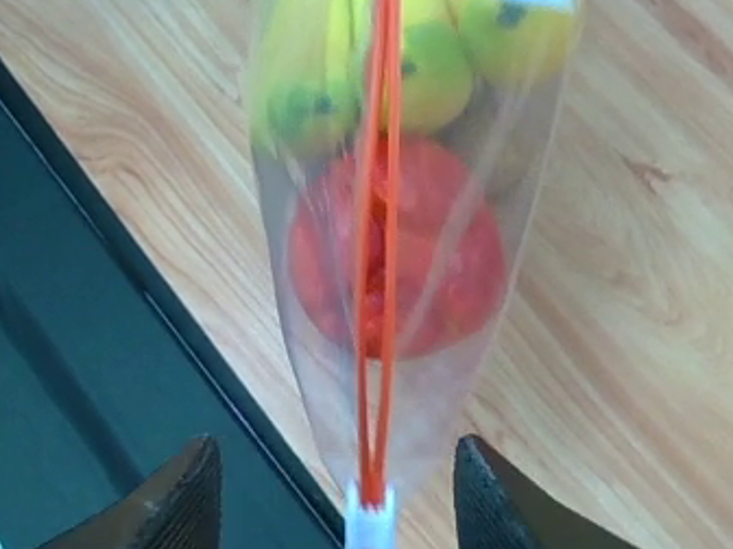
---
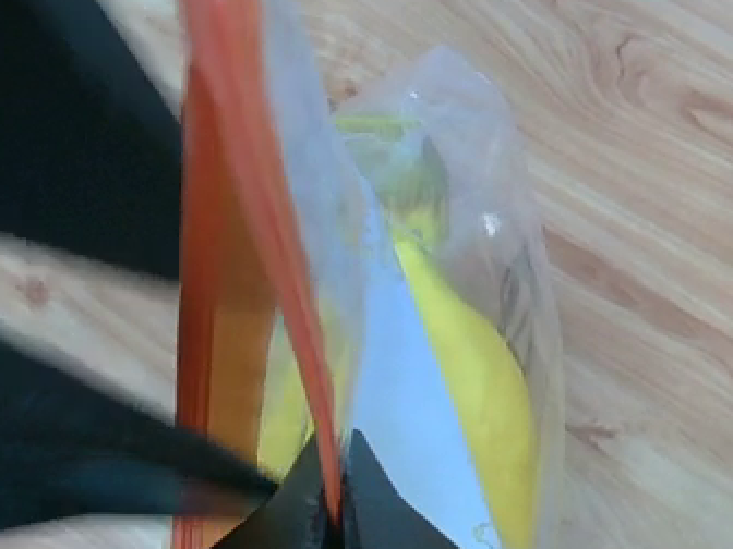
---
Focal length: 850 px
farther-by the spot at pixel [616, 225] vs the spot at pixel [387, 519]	28.4 cm
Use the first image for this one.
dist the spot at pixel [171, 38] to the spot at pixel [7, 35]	8.8 cm
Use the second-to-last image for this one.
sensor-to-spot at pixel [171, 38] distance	43.3 cm
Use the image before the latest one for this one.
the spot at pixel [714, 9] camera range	41.1 cm
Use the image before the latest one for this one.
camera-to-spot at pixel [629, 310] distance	37.0 cm
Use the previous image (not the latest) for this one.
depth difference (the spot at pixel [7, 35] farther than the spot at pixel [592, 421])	8.5 cm
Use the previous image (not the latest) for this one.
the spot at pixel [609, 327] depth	36.9 cm
